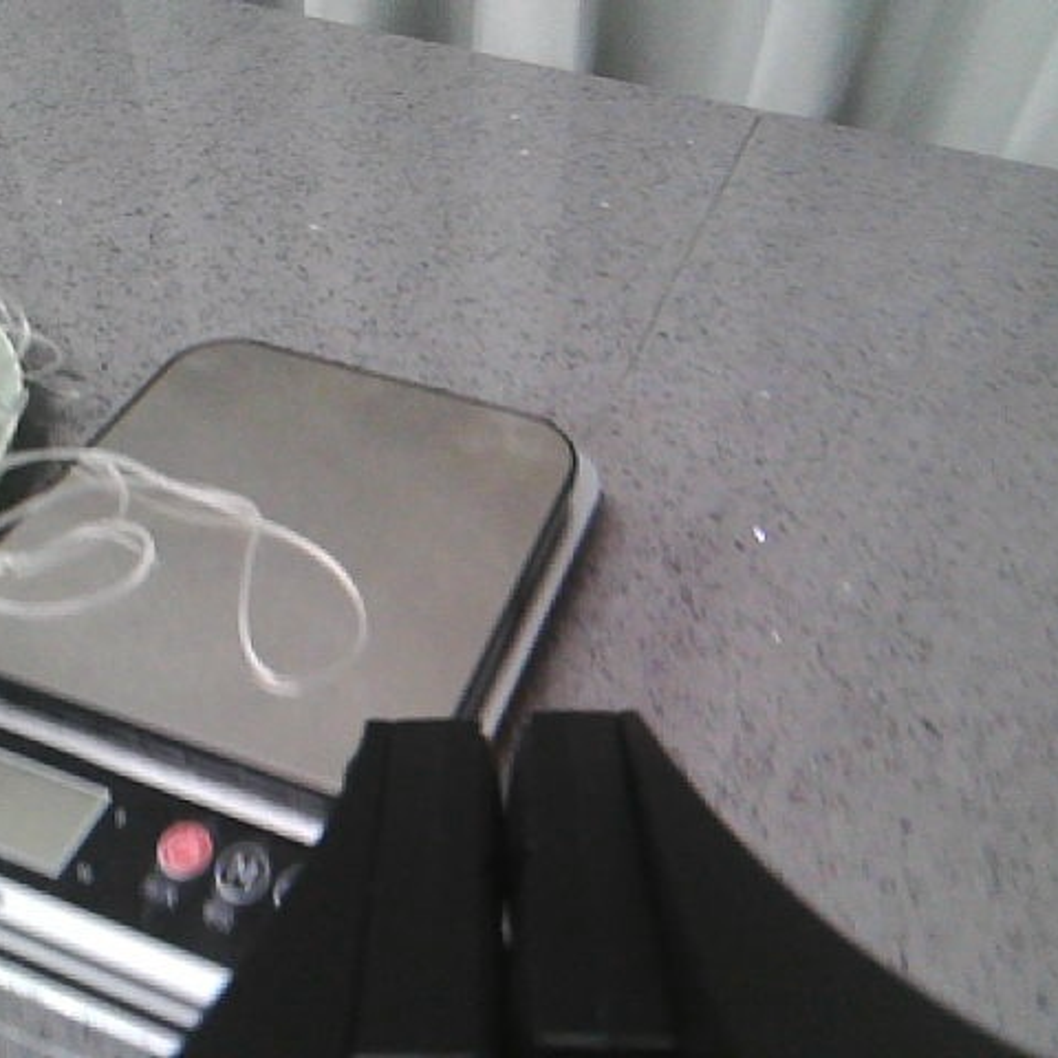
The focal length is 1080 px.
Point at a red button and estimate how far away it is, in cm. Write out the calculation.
Position in the image: (184, 847)
Opposite edges: (185, 821), (185, 880)
Size in the image = 880 − 821 = 59 px
Actual size ≈ 1.3 cm
Depth = focal length × actual size / size in the image = 1080 × 1.3 / 59 = 23.8 cm
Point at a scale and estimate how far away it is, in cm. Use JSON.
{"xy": [71, 805], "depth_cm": 25.6}
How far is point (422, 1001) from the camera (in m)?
0.07
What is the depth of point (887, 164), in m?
0.54
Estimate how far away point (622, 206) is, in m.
0.51
